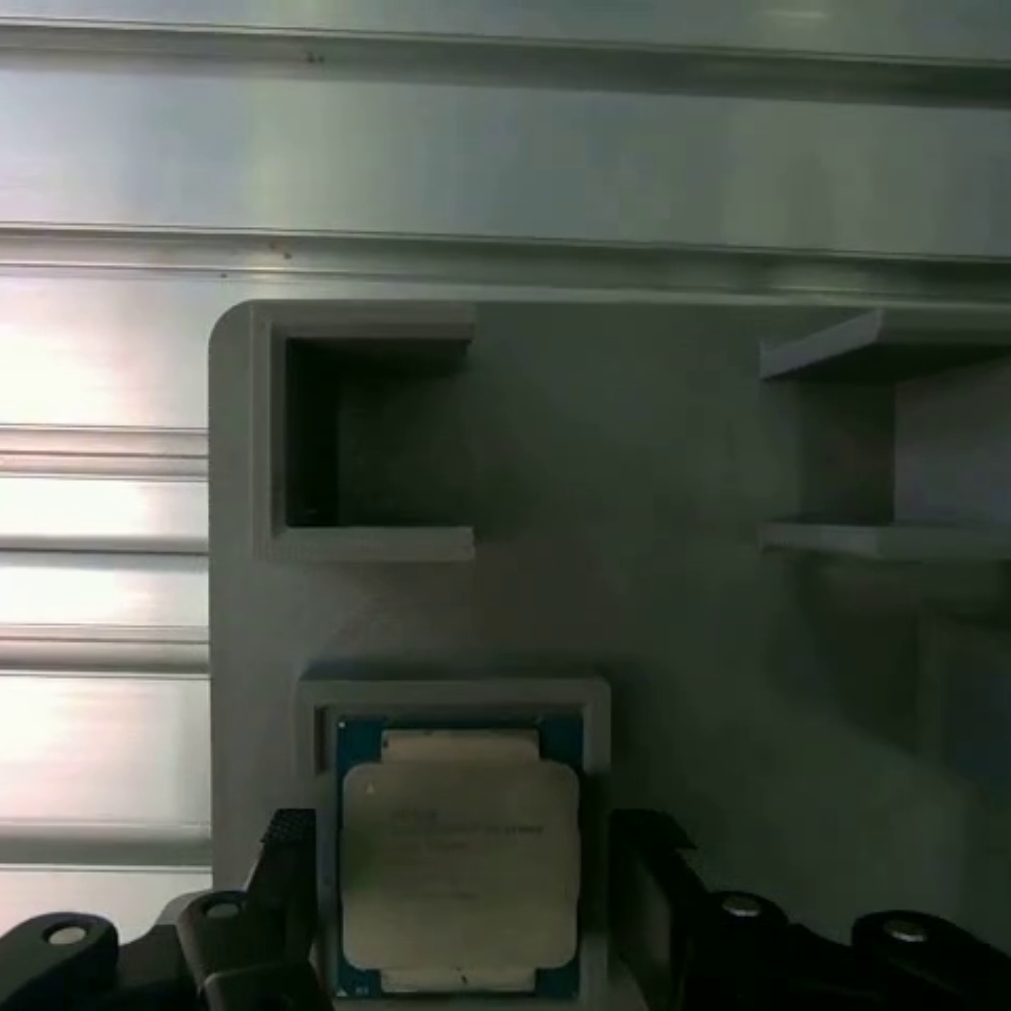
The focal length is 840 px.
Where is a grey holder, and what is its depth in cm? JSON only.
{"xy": [986, 411], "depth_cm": 13.8}
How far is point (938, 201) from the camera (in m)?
0.168
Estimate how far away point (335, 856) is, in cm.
14.9
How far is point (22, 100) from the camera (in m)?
0.163
